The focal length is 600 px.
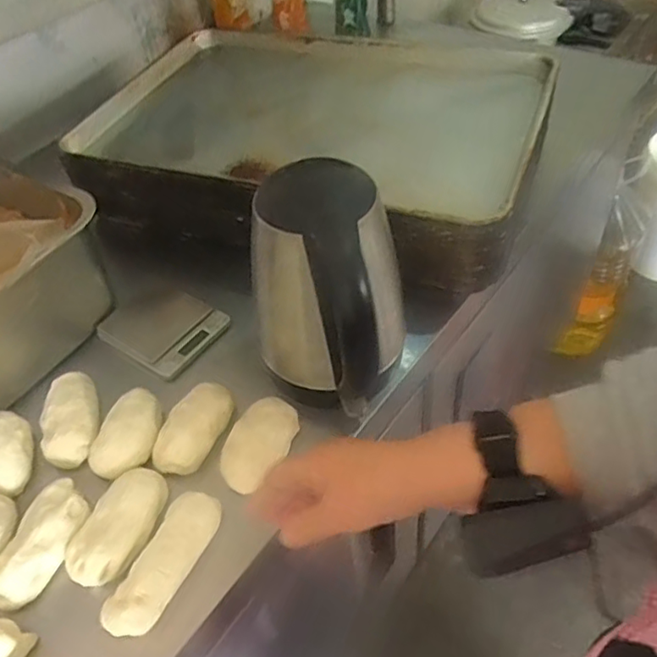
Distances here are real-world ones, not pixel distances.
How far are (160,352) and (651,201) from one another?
1.434 metres

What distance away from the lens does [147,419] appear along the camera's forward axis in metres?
0.591

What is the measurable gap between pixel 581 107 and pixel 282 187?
854mm

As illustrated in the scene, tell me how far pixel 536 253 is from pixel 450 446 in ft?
4.025

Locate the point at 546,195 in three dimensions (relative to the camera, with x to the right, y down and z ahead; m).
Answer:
(0.488, -0.299, 1.343)

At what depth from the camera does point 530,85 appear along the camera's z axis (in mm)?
784

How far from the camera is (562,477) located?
0.346m

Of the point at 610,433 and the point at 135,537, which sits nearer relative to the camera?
the point at 610,433

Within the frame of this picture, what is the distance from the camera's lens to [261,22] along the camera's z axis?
1348 millimetres

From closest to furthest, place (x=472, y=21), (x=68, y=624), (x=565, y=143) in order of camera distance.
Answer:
(x=68, y=624), (x=565, y=143), (x=472, y=21)

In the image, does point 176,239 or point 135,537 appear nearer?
point 135,537

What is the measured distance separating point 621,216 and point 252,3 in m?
0.989

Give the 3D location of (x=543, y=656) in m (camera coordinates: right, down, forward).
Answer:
(0.418, 0.638, 1.166)

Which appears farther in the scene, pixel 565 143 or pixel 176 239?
pixel 565 143

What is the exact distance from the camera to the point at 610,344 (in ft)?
5.153

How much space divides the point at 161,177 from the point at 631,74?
0.885 metres

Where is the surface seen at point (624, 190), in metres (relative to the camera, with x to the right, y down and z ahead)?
(0.693, -0.322, 1.404)

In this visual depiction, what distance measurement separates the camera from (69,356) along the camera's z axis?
681mm

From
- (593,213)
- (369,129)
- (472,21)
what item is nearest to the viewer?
(369,129)

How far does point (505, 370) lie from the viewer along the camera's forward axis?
1.640 meters

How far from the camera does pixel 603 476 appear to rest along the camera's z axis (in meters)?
0.338

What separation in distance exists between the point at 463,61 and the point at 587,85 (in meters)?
0.352

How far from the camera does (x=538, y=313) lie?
1578 millimetres
